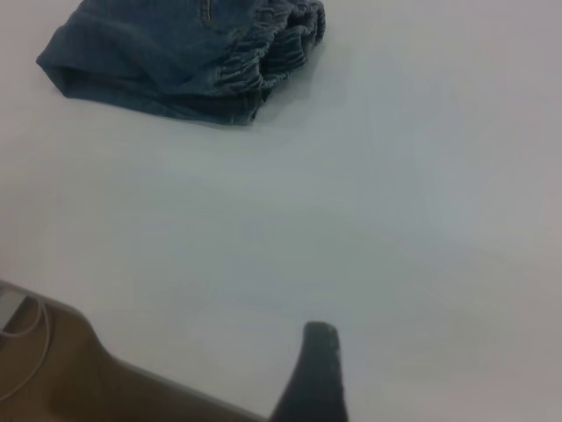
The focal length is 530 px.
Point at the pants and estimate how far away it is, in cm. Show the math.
Position in the image: (176, 53)
Edges: (37, 62), (306, 62)
Span in the image = 306 - 37 = 269 px
True span ~ 28.0 cm
Depth = focal length * true span / span in the image = 530 * 28.0 / 269 = 55.2 cm
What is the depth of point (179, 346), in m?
0.42
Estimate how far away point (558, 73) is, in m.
0.59
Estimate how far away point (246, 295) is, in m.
0.45
